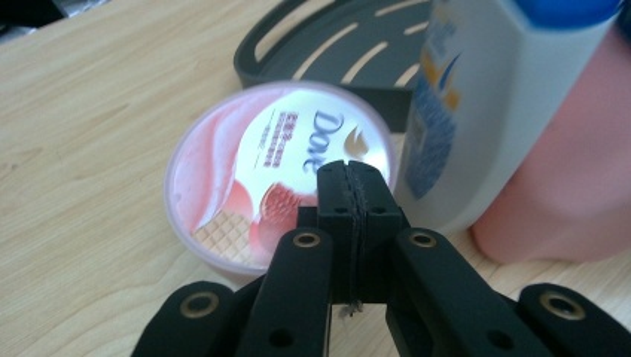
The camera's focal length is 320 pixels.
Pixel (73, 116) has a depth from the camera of 269 mm.
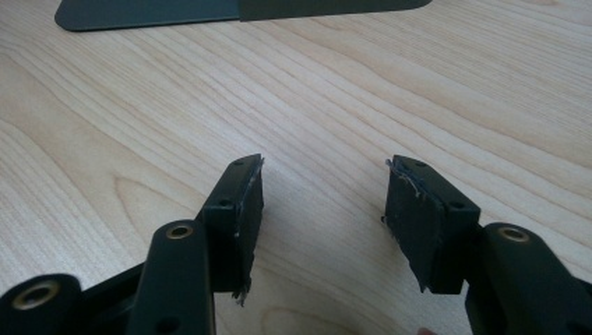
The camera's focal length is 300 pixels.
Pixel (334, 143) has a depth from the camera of 125 mm.
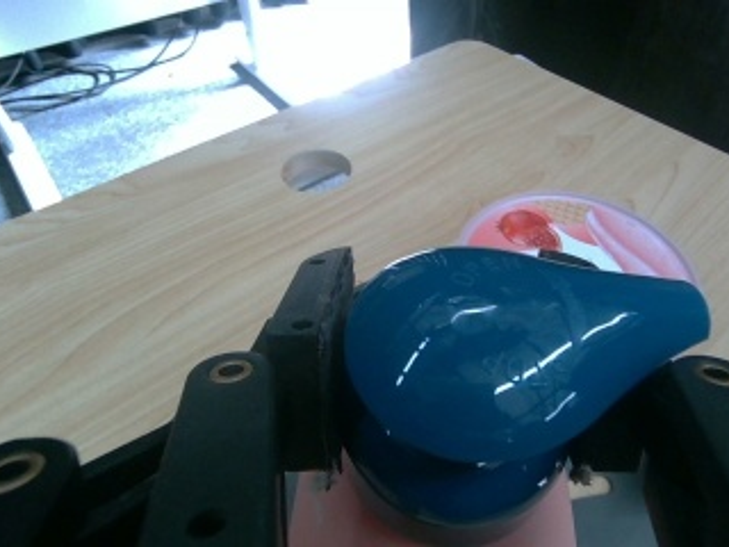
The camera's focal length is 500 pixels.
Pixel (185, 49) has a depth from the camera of 1842 mm.
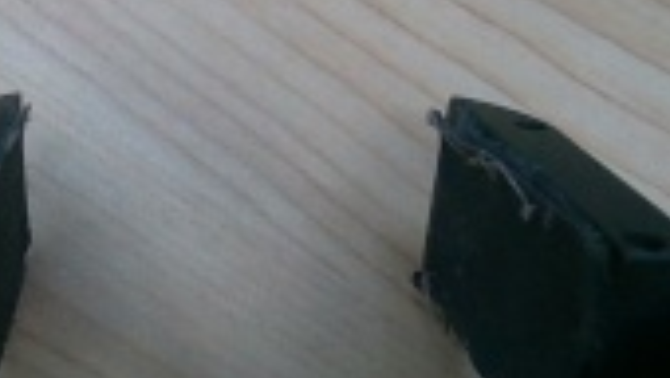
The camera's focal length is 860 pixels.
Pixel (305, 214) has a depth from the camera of 114 mm.
